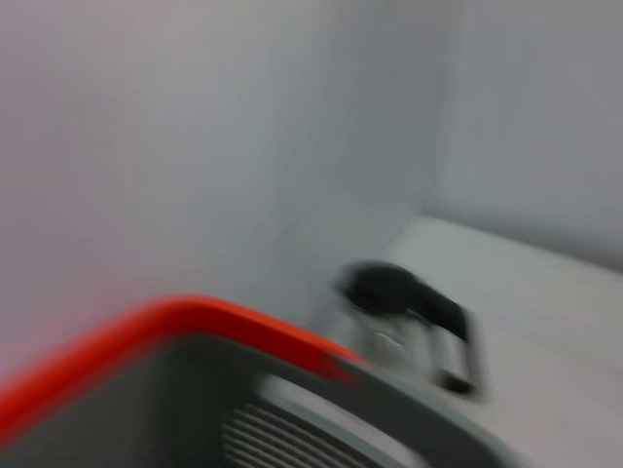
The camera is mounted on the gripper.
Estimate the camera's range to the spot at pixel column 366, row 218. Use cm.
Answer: Around 69.9cm.
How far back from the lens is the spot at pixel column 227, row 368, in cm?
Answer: About 40.4cm.
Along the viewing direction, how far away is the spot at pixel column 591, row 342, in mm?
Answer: I'd say 670mm.
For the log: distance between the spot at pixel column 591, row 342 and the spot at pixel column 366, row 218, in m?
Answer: That's roughly 0.286m.
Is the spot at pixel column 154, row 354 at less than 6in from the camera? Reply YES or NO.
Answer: NO
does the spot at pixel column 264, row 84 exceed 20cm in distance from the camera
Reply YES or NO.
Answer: YES
